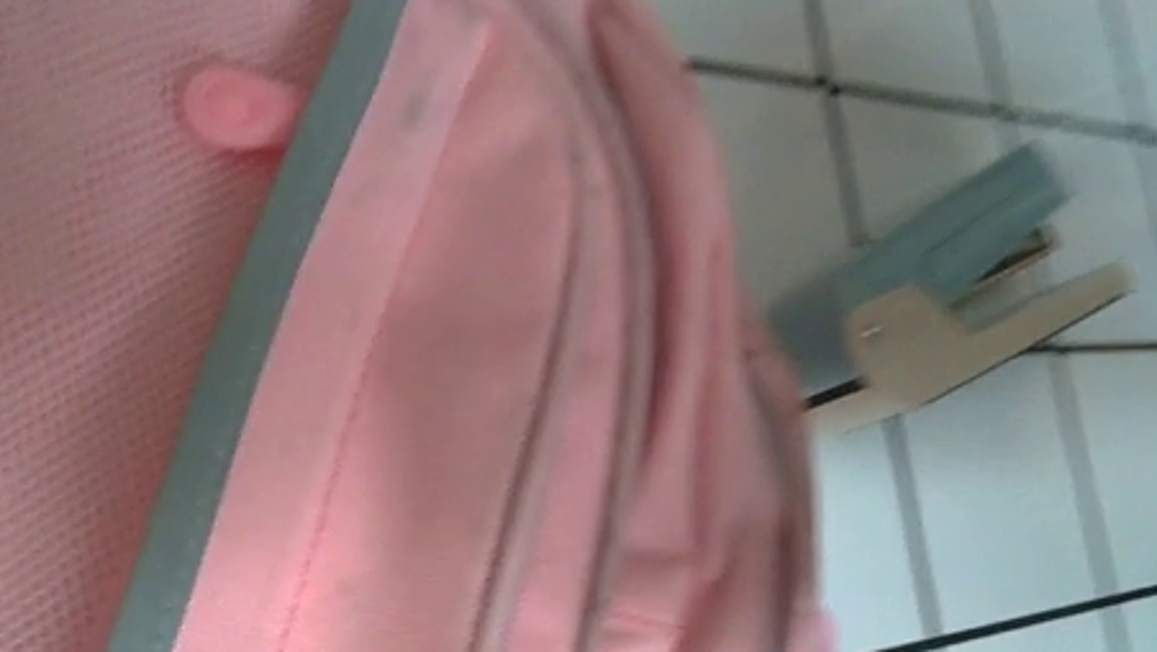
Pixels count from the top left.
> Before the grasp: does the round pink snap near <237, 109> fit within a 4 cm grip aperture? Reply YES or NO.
YES
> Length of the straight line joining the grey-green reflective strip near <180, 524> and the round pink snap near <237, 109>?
7.0 cm
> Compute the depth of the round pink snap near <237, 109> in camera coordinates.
16.8 cm
